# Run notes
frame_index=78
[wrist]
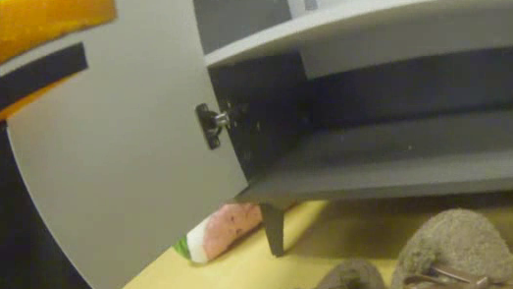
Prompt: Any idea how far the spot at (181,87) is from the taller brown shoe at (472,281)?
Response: Approx. 36.2cm.

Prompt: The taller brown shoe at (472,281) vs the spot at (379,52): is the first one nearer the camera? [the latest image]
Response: Yep.

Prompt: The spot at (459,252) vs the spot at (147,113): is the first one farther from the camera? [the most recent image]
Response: Nope.

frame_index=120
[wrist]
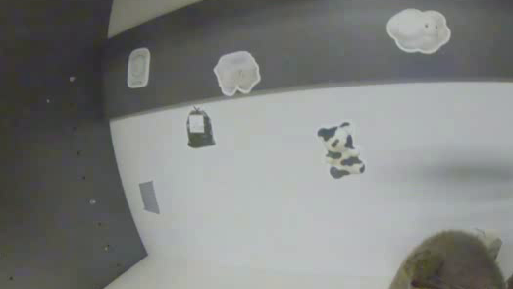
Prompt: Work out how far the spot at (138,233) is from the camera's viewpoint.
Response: Approx. 41.2cm.

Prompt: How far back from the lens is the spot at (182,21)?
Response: Approx. 31.1cm.

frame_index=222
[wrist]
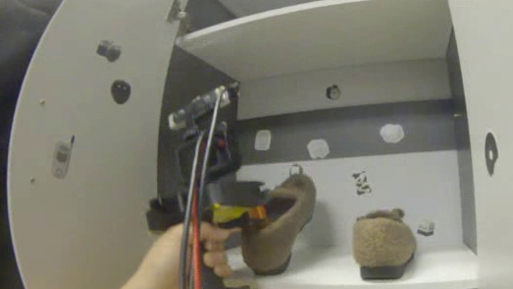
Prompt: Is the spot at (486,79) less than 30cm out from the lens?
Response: Yep.

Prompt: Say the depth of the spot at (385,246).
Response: Approx. 33.6cm.

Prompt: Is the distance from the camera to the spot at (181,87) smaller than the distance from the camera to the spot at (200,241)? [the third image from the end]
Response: Yep.

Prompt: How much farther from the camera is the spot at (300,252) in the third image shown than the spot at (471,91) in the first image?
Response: 15.6cm.

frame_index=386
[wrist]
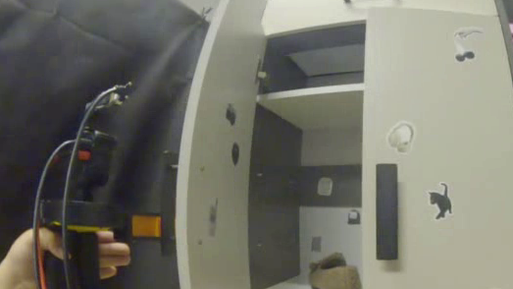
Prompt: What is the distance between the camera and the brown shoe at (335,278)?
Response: Approx. 51.5cm.

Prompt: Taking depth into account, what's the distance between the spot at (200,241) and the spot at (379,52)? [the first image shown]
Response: Approx. 45.9cm.

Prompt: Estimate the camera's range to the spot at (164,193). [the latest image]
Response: Approx. 93.0cm.

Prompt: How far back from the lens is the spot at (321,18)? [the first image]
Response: Approx. 27.6cm.

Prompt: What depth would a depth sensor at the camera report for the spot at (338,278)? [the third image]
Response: Approx. 37.5cm.

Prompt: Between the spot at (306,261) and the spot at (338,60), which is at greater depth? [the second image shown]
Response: The spot at (306,261).

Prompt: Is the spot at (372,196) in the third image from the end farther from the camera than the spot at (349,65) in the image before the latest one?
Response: Nope.

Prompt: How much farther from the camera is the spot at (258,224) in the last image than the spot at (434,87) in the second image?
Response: 42.9cm.

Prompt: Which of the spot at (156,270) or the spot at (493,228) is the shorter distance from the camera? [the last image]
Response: The spot at (493,228).

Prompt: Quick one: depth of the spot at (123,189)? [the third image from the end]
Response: Approx. 40.1cm.

